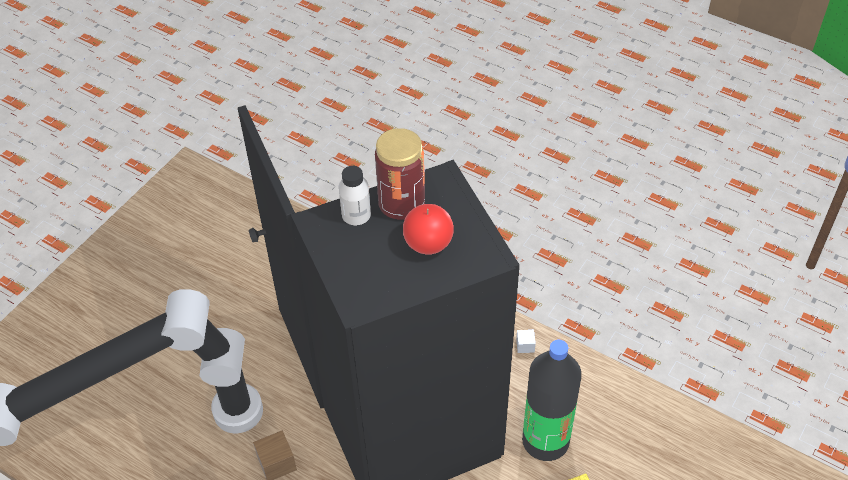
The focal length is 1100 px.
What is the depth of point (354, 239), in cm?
161.0
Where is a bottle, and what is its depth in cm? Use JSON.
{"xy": [551, 402], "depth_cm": 185.0}
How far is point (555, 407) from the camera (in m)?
1.861
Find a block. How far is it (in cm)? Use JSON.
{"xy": [525, 341], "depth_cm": 213.6}
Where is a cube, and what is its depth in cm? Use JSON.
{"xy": [275, 455], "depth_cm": 196.5}
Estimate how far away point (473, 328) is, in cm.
164.3
